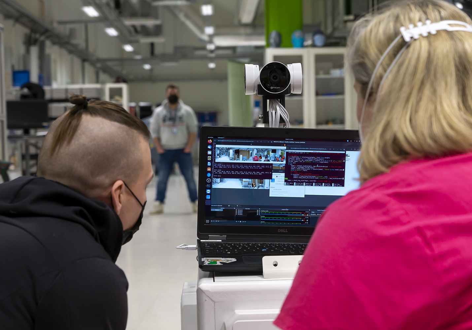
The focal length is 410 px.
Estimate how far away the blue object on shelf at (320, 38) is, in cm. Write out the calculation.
Edge pixels: (319, 29), (319, 46)
True size ≈ 26.1 cm
Size in pixels = 46 - 29 = 17 px
Depth = focal length * true size / size in pixels = 410 * 26.1 / 17 = 629.5 cm
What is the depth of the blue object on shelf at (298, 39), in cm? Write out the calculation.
Edge pixels: (297, 29), (297, 47)
True size ≈ 27.7 cm
Size in pixels = 47 - 29 = 18 px
Depth = focal length * true size / size in pixels = 410 * 27.7 / 18 = 630.9 cm
